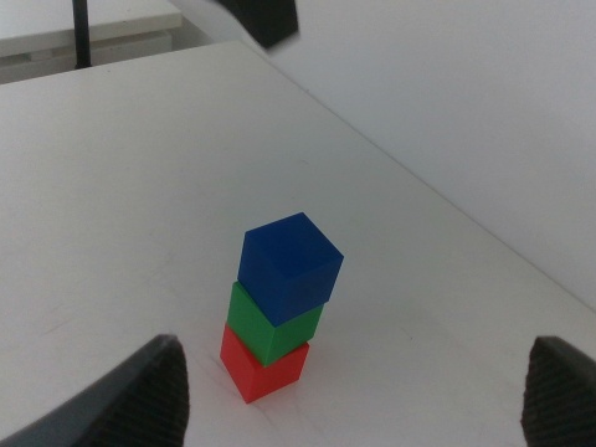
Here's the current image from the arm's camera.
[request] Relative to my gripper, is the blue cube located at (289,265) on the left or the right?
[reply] Left.
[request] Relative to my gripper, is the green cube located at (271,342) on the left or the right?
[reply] Left.
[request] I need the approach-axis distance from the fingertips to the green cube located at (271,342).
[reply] 25.0 centimeters or so.
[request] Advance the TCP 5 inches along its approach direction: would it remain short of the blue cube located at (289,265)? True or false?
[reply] true
